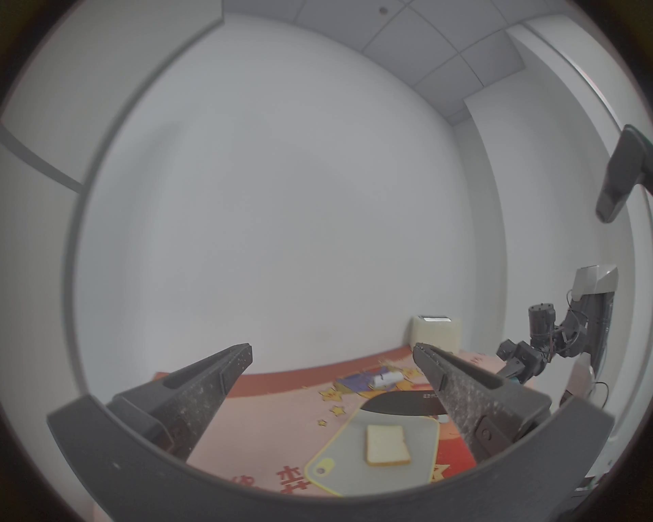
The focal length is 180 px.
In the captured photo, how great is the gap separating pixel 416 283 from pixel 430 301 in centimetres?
17.9

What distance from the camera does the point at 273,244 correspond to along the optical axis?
0.502 m

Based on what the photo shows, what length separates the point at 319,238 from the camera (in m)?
0.577

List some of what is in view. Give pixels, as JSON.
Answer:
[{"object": "ceiling", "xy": [436, 48]}]

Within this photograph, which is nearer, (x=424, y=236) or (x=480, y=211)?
(x=424, y=236)

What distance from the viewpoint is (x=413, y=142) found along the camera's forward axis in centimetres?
89.1

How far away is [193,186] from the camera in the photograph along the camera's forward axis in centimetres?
38.7

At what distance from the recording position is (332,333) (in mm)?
591

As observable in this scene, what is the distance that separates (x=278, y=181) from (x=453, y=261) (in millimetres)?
1172

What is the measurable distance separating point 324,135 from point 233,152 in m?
0.352

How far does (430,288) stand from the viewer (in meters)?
0.900

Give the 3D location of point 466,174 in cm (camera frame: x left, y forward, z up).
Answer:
(-130.5, 130.6, 82.1)

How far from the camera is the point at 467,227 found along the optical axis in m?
1.212

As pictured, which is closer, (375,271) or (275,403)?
(275,403)

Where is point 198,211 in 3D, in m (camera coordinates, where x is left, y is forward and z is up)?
(0.344, 0.397, 0.130)

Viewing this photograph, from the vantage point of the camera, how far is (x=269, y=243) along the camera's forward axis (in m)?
0.495

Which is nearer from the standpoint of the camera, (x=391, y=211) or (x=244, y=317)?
(x=244, y=317)

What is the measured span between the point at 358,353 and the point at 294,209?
1.920 feet
